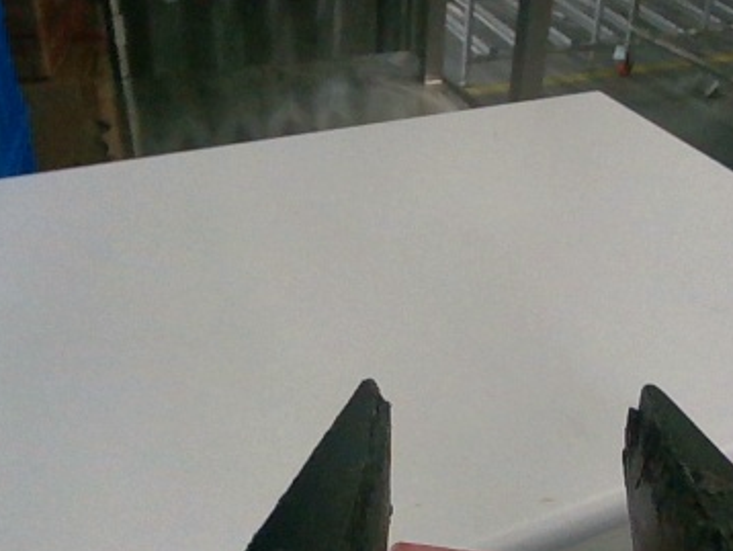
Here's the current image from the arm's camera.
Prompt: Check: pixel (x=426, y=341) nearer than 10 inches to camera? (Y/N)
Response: N

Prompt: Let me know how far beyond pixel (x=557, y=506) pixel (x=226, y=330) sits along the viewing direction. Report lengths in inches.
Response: 4.8 inches

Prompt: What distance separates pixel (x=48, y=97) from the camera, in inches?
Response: 45.4 inches

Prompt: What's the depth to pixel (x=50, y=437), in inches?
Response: 18.2 inches

